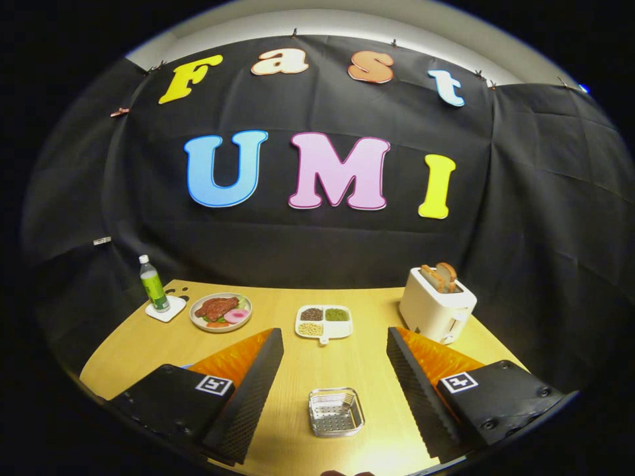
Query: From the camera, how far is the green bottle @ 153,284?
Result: Close to 52.5 cm.
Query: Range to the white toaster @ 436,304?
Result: 38.0 cm or so.
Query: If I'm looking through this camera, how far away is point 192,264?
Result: The depth is 77.4 cm.
